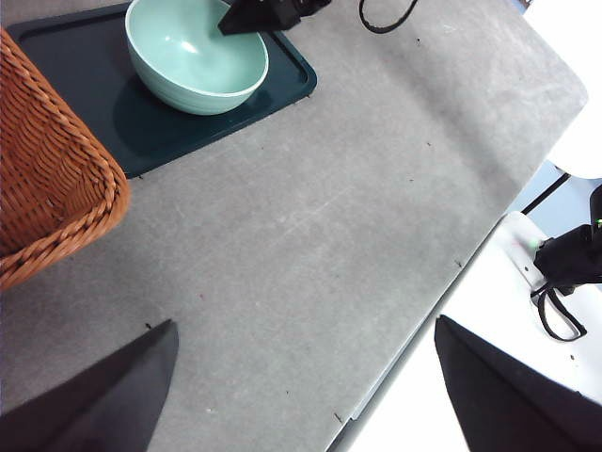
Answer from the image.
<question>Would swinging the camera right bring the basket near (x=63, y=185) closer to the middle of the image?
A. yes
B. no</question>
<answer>B.</answer>
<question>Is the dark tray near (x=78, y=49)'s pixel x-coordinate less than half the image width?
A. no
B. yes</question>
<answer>B.</answer>
